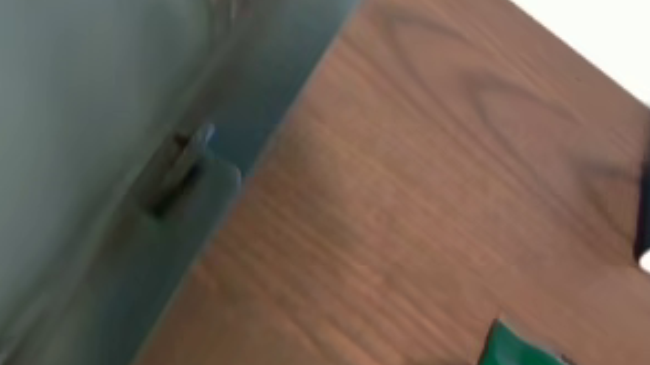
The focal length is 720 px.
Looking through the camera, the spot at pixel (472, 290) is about 50.3 cm away.
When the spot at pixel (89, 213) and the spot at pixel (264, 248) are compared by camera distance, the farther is the spot at pixel (264, 248).
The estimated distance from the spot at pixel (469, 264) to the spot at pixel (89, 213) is 26.5 cm.
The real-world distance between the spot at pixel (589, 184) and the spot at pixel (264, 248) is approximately 28.4 cm.
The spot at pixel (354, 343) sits 45.1 cm from the camera.
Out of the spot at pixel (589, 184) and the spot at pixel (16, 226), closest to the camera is the spot at pixel (16, 226).
